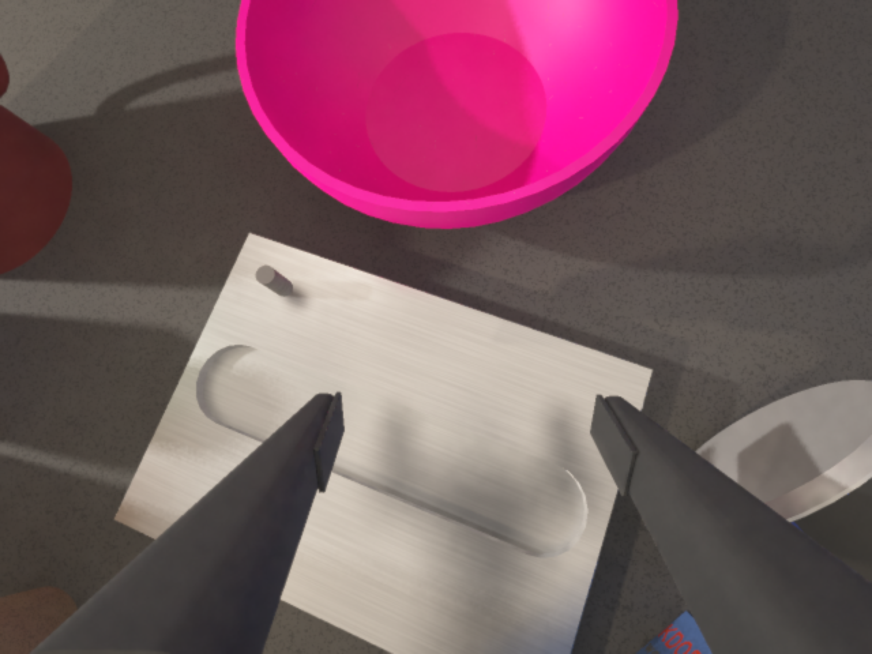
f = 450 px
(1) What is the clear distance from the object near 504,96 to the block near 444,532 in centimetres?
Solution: 2.7
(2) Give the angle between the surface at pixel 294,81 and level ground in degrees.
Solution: 59
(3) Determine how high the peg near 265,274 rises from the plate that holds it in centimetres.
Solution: 1.9
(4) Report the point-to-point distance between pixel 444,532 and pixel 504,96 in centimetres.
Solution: 21.2
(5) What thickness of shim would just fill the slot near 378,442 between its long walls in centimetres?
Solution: 3.7
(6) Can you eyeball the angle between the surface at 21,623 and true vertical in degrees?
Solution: 5
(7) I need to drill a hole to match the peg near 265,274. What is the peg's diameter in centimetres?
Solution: 0.8
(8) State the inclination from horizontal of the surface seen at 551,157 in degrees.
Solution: 41
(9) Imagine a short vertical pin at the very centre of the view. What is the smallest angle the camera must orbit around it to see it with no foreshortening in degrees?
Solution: 77
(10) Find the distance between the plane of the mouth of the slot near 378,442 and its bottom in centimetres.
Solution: 0.6
